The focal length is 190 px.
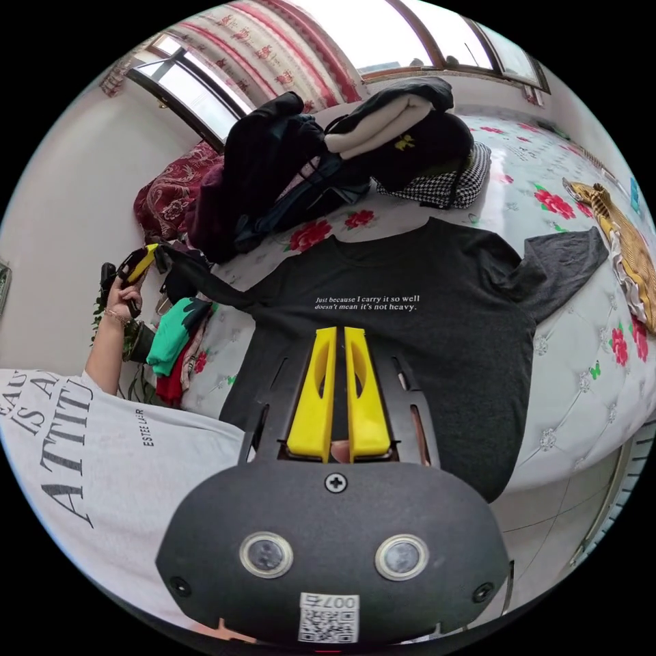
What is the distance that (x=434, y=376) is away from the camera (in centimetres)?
23.3

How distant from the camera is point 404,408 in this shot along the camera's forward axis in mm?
68

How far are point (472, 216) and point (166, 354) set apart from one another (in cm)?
87.1

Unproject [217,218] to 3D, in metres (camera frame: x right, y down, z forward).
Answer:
(-0.357, -0.370, 0.484)

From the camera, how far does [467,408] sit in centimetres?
19.6

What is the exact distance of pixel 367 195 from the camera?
0.468m

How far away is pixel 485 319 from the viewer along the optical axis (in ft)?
0.731

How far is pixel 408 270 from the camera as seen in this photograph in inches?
12.47

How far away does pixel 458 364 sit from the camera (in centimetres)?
22.3

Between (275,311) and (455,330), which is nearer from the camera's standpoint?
(455,330)

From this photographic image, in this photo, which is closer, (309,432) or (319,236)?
(309,432)

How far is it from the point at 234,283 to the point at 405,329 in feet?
1.872

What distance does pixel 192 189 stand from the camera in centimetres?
71.7

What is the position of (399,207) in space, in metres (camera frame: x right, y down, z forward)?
(0.173, -0.314, 0.396)

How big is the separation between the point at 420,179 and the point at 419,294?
299mm

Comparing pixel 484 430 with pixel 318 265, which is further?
pixel 318 265

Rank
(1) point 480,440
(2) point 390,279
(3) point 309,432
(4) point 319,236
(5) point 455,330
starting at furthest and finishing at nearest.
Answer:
(4) point 319,236 → (2) point 390,279 → (5) point 455,330 → (1) point 480,440 → (3) point 309,432

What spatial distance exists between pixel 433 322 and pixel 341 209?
433 mm

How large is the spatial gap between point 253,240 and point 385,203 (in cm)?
45.0

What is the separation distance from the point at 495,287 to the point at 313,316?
0.321 metres

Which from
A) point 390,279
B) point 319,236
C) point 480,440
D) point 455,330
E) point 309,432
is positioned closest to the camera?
point 309,432

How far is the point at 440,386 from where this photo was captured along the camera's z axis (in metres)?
0.224

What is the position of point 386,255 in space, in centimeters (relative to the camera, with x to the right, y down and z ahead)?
(11.3, -15.8, 35.4)
